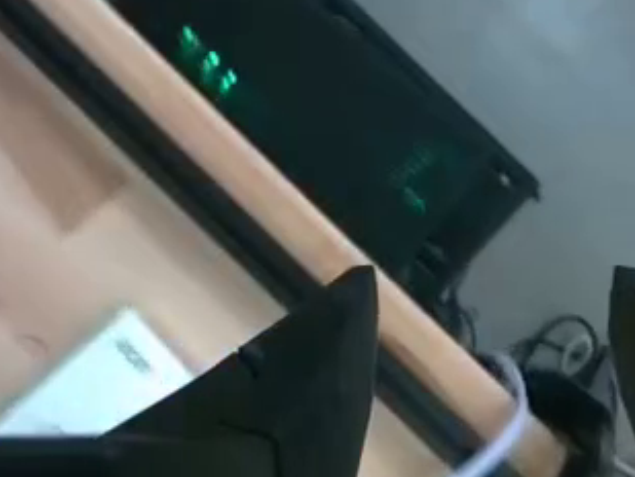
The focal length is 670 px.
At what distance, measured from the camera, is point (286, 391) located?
0.224 ft

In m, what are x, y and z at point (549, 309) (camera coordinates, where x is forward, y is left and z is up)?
(1.194, -0.430, -0.133)

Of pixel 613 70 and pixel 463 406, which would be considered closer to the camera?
pixel 463 406

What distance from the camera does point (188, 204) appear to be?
0.334m

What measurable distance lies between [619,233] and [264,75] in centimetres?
81.9

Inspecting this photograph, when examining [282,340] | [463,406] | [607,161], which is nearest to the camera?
[282,340]

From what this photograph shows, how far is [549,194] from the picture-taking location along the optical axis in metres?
1.207

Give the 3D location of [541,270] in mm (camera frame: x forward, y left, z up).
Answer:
(1200, -417, -61)

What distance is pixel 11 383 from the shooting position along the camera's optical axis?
0.340 meters

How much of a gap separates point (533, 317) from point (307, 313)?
118.3 centimetres

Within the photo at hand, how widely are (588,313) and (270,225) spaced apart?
1.025 meters

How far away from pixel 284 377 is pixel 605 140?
1.287 metres

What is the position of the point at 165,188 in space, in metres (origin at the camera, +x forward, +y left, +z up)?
(0.339, 0.071, 0.025)

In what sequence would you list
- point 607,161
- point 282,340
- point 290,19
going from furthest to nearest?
point 607,161
point 290,19
point 282,340

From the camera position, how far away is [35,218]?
1.127 feet

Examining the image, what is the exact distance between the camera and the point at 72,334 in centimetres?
34.1

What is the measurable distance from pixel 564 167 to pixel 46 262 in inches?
41.77

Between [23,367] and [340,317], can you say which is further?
[23,367]

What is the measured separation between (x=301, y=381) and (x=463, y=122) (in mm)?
667

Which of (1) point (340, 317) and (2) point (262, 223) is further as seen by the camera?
(2) point (262, 223)

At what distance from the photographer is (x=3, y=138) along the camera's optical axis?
0.346 metres

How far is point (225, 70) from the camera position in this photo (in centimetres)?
70.3

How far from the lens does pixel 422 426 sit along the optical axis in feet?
1.052
